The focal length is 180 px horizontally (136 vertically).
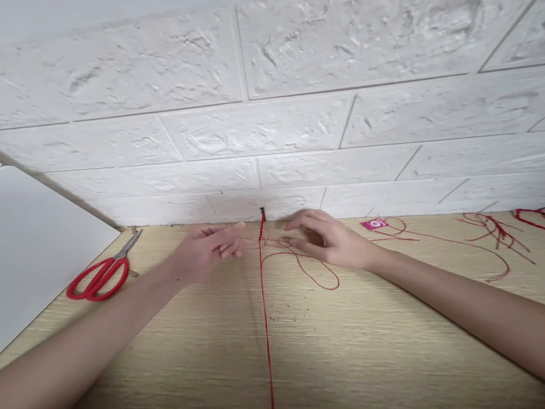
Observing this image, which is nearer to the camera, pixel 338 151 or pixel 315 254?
pixel 338 151

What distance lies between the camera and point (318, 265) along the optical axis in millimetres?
297

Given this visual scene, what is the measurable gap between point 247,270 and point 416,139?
327 millimetres

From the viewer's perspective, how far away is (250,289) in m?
0.267

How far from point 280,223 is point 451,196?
0.295 metres

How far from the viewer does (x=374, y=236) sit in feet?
1.109

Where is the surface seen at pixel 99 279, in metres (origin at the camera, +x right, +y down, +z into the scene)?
(-0.298, 0.171, 0.273)

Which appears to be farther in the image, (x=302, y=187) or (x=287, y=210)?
(x=287, y=210)

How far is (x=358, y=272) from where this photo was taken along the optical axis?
29.5 centimetres

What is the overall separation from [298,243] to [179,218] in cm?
24.6

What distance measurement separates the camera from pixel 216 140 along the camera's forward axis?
0.675 feet

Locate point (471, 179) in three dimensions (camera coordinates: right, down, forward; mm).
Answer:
(295, -49, 310)

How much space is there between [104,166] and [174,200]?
0.115m

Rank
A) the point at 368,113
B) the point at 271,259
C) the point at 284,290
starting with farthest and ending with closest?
the point at 271,259, the point at 284,290, the point at 368,113

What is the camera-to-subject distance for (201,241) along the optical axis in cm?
20.1

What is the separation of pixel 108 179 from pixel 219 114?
223mm

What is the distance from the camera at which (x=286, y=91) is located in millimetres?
172

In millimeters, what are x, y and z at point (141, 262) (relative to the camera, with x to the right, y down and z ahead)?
(-244, 143, 304)

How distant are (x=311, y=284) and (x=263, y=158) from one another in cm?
25.0

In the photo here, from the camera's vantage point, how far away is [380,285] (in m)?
0.276

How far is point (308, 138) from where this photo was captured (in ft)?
0.712

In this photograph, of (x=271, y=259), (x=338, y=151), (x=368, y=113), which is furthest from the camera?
(x=271, y=259)

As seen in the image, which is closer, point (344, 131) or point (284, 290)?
point (344, 131)
